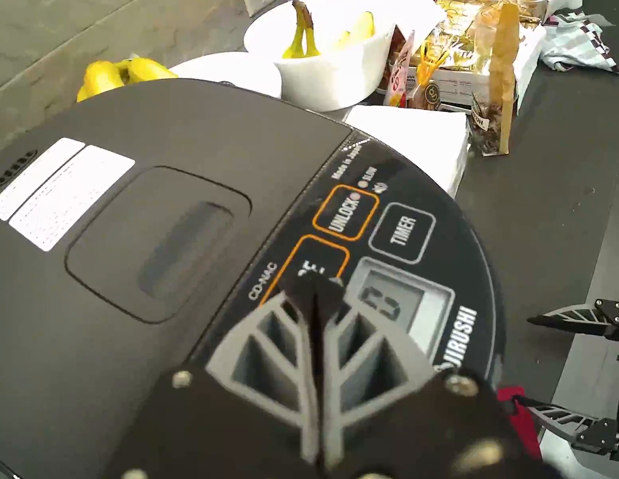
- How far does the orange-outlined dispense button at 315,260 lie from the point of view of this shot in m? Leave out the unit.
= 0.132
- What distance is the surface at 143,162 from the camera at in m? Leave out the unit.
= 0.167
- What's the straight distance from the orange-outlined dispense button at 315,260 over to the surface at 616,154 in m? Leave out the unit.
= 0.616
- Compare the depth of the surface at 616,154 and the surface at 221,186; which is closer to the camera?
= surface at 221,186
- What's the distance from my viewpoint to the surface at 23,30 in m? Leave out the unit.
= 0.377
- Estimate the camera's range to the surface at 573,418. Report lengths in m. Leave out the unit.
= 0.319
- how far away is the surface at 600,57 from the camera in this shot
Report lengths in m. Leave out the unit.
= 0.614
